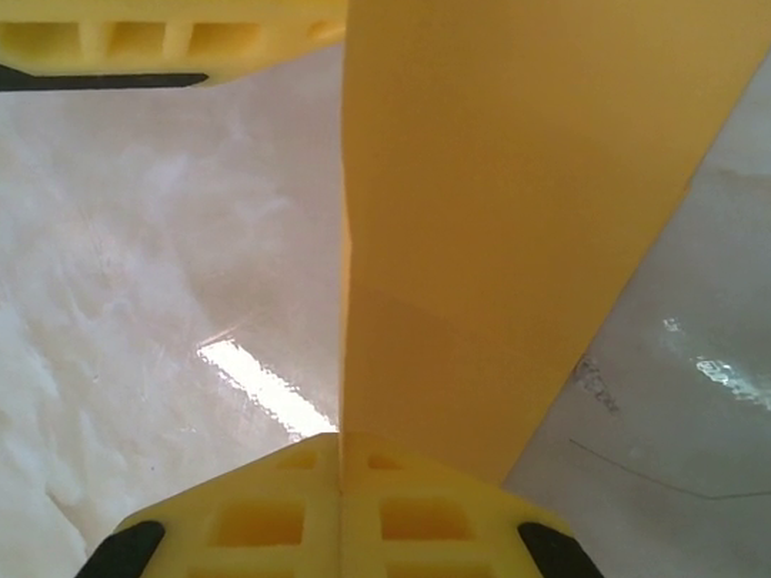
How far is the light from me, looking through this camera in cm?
about 13.3 centimeters
